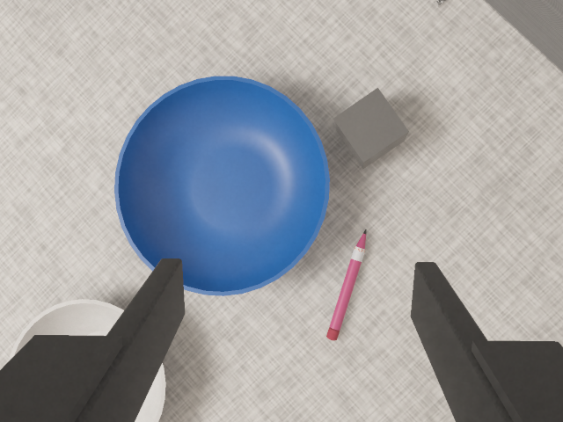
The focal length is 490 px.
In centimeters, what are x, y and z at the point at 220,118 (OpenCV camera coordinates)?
(-4.7, -7.1, 38.3)

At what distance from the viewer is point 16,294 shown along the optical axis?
41.6 centimetres

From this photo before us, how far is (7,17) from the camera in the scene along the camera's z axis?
16.82 inches

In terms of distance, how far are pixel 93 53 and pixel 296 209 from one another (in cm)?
21.4

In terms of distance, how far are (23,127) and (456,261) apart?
0.365m

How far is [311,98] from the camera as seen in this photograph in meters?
0.383

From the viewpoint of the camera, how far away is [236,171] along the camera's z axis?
1.268 feet

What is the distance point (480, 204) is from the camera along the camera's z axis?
0.360m

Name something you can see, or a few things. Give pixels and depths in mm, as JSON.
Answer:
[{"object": "block", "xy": [370, 127], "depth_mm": 338}, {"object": "pen", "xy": [347, 288], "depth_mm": 365}, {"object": "bowl", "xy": [223, 184], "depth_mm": 388}]

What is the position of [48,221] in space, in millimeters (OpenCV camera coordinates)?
(-190, 8, 414)

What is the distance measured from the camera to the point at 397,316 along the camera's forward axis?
36.7 centimetres

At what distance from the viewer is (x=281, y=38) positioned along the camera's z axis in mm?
389

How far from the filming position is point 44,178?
416mm

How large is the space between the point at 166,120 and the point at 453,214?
22.7 centimetres
